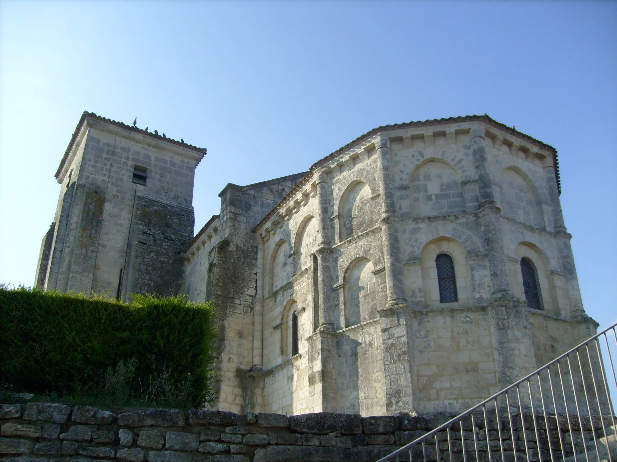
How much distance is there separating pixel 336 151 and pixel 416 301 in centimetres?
518

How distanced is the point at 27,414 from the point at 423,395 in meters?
8.17

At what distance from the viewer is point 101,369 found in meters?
10.6

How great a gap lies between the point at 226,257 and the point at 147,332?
8521 mm

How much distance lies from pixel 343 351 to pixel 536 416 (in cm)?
597

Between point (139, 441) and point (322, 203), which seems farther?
point (322, 203)

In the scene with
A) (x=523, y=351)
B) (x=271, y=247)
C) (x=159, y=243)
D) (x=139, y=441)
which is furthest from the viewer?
(x=159, y=243)

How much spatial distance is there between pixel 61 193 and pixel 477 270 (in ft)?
65.4

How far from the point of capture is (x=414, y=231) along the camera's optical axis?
1462 centimetres

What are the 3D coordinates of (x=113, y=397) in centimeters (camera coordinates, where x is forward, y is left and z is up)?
(937, 308, -264)

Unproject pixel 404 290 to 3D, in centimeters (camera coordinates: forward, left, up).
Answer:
(1395, -226, -140)

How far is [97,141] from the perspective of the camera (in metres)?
25.1

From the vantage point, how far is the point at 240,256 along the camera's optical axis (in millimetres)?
19953

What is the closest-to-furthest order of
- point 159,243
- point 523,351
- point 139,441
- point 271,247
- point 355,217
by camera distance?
point 139,441 < point 523,351 < point 355,217 < point 271,247 < point 159,243

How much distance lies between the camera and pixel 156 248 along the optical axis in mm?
23984

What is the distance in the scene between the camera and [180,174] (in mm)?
26844

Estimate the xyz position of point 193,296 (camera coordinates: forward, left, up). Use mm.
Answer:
(22516, 4380, -2502)

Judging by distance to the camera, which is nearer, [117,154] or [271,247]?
[271,247]

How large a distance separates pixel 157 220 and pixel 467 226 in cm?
1459

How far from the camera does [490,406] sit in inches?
462

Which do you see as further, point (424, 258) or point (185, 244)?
point (185, 244)

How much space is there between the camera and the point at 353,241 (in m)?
15.5

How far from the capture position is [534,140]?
53.4ft
